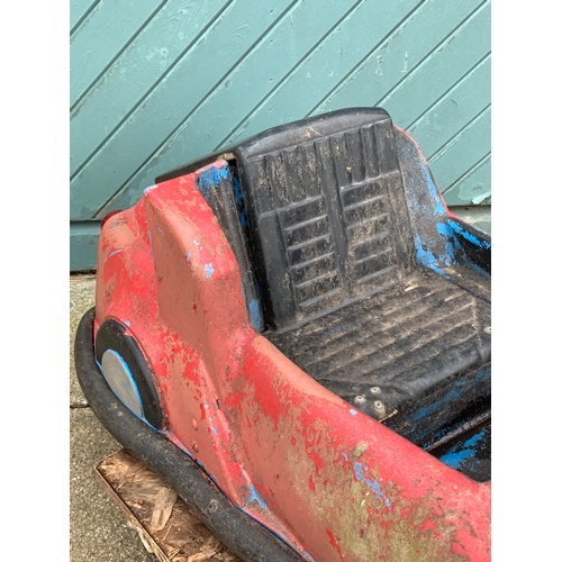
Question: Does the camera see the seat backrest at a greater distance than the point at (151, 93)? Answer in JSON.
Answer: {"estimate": false}

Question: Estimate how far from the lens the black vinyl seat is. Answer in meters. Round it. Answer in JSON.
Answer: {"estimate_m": 2.3}

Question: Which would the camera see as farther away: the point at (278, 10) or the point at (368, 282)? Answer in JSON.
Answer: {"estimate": "point at (278, 10)"}

